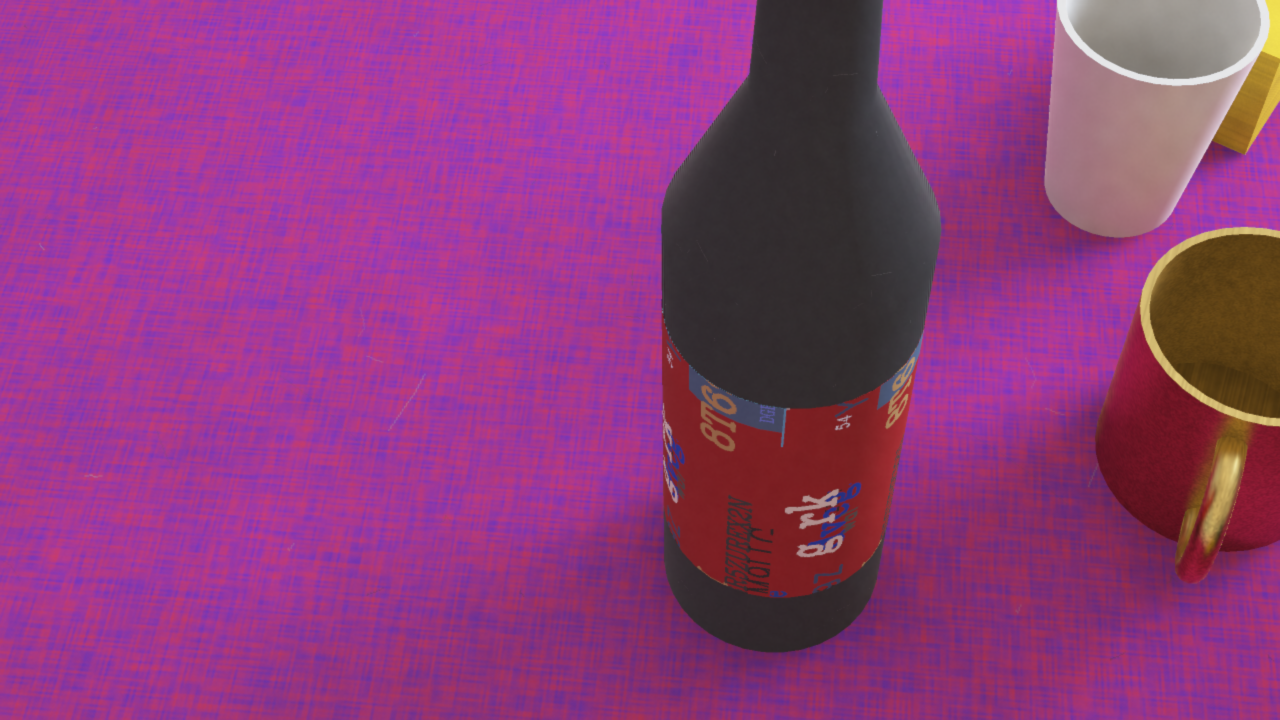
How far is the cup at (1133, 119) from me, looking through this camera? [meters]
It's about 0.67 metres away.
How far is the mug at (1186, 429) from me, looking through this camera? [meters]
It's about 0.61 metres away.
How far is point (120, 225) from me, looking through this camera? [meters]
It's about 0.74 metres away.
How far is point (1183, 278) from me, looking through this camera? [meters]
It's about 0.64 metres away.
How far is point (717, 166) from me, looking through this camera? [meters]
It's about 0.47 metres away.
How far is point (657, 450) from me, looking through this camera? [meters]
It's about 0.68 metres away.
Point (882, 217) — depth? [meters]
Roughly 0.47 metres from the viewpoint.
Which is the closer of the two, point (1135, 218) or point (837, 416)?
The nearer one is point (837, 416).
